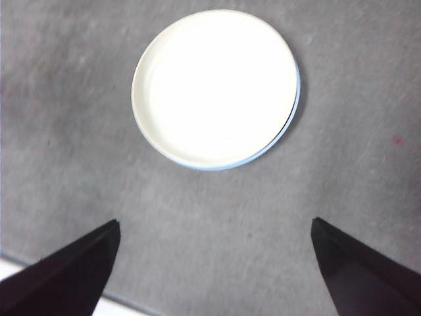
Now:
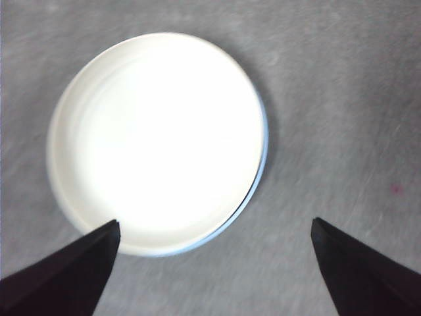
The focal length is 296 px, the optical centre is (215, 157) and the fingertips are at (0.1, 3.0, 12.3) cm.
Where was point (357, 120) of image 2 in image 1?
[370, 89]
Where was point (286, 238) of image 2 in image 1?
[307, 171]
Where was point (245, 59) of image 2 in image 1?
[286, 38]
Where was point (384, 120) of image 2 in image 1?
[392, 89]
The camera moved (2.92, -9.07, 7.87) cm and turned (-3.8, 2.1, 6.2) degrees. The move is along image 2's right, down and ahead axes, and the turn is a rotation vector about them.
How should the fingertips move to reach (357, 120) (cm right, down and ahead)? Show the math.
In image 1: (370, 89)
Lens distortion: small
With the camera's turn undone = (370, 89) rotated by (3.8, -2.1, -6.2) degrees = (350, 54)
Disparity in y = 54 − 120 = -66 px
Pixels from centre = 54 − 157 = -103 px
Depth = (focal length × move down − pixels from centre × move ahead) ÷ disparity = (296 × (-9.07) − (-103) × 7.87) ÷ (-66) = (-2684.72 − (-810.61)) ÷ (-66) = -1874.11 ÷ (-66) = 28.4 cm
Right of the camera ≈ 13.5 cm
Down from the camera ≈ -3.4 cm
From the fingertips = (right, down, depth) − fingertips = (13.5, -3.4, 28.4) − (0.1, 3.0, 12.3) = (13.4, -6.4, 16.1) cm
Between the fingers? no
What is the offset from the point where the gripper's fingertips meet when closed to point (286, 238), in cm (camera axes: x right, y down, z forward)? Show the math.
In image 1: (307, 171)
Lens distortion: small
With the camera's turn undone = (307, 171) rotated by (3.8, -2.1, -6.2) degrees = (295, 142)
Disparity in y = 142 − 238 = -96 px
Pixels from centre = 142 − 157 = -15 px
Depth = (focal length × move down − pixels from centre × move ahead) ÷ disparity = (296 × (-9.07) − (-15) × 7.87) ÷ (-96) = (-2684.72 − (-118.05)) ÷ (-96) = -2566.67 ÷ (-96) = 26.7 cm
Right of the camera = (x − centre x) × depth ÷ focal length = (286 − 215) × 26.7 ÷ 296 = 6.4 cm
Down from the camera = (y − centre y) × depth ÷ focal length = (238 − 157) × 26.7 ÷ 296 = 7.3 cm
From the fingertips = (right, down, depth) − fingertips = (6.4, 7.3, 26.7) − (0.1, 3.0, 12.3) = (6.3, 4.3, 14.4) cm
Between the fingers? no
